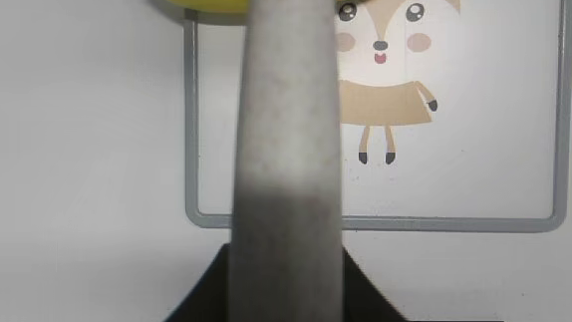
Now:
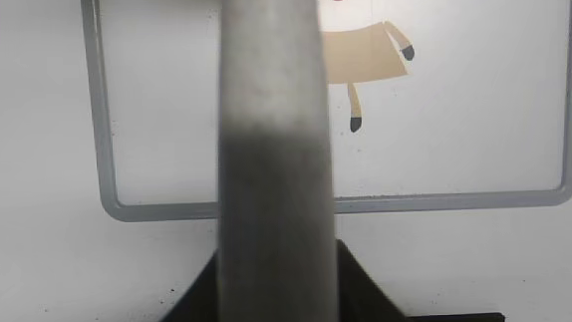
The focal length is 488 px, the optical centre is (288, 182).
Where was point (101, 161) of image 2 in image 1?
[186, 176]
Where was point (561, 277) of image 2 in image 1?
[553, 293]
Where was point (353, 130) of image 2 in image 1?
[388, 162]
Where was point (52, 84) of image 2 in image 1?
[154, 115]
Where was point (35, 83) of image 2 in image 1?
[140, 114]
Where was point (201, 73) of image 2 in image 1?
hidden
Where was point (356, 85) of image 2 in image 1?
[391, 127]
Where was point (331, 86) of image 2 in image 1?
[372, 127]
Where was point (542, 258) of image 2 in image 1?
[538, 276]
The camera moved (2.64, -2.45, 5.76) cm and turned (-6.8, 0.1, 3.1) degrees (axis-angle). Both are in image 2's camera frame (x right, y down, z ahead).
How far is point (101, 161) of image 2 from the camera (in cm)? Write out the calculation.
Match in image 1: (186, 176)
Lens distortion: small
Without the rotation = (186, 176) rotated by (6.8, -0.1, -3.1) degrees = (183, 123)
Shift in x = 183 - 101 = 82 px
Pixels from centre = 183 - 288 = -105 px
Depth = (focal length * move right - pixels from centre * move ahead) / shift = (488 * 2.64 - (-105) * 5.76) / 82 = (1288.32 - (-604.8)) / 82 = 1893.12 / 82 = 23.1 cm
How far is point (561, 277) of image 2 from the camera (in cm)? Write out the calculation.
Match in image 1: (553, 293)
Lens distortion: small
Without the rotation = (553, 293) rotated by (6.8, -0.1, -3.1) degrees = (551, 219)
Shift in y = 219 - 277 = -58 px
Pixels from centre = 219 - 182 = 37 px
Depth = (focal length * move down - pixels from centre * move ahead) / shift = (488 * (-2.45) - 37 * 5.76) / (-58) = (-1195.6 - 213.12) / (-58) = -1408.72 / (-58) = 24.3 cm
